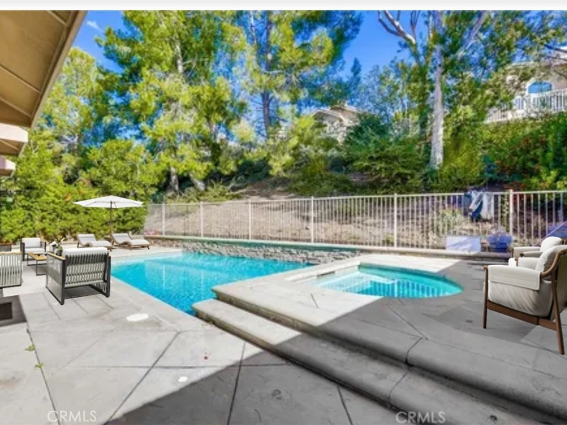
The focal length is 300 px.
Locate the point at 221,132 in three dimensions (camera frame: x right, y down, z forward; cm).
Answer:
(-322, -412, 1557)

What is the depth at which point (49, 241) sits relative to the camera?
1063cm

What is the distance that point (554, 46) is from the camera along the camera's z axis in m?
10.2

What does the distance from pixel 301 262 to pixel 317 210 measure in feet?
6.29

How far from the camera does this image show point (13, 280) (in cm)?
521

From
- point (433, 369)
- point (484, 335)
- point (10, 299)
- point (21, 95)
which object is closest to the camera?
point (433, 369)

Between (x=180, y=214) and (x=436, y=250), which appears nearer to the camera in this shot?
(x=436, y=250)

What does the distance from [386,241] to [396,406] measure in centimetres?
689

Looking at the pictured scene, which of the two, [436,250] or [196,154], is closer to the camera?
[436,250]

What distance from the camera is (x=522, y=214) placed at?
24.7 ft

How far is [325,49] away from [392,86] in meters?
3.42

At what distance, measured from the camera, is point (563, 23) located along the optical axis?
9.90 metres

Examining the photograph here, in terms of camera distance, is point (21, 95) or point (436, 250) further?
point (436, 250)

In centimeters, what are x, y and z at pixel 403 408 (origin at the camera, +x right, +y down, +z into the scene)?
(82, 135, 211)

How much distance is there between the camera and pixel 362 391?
2.32m

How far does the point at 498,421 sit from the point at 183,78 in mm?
16028

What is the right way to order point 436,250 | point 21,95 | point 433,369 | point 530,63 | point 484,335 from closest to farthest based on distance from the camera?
point 433,369 → point 484,335 → point 21,95 → point 436,250 → point 530,63

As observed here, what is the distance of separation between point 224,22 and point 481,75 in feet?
37.3

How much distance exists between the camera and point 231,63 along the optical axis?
15.1 meters

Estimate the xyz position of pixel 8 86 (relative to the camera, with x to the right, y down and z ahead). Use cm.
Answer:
(-298, -137, 320)

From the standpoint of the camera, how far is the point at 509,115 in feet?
36.7

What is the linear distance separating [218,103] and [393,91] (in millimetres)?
8055

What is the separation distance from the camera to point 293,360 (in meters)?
2.80
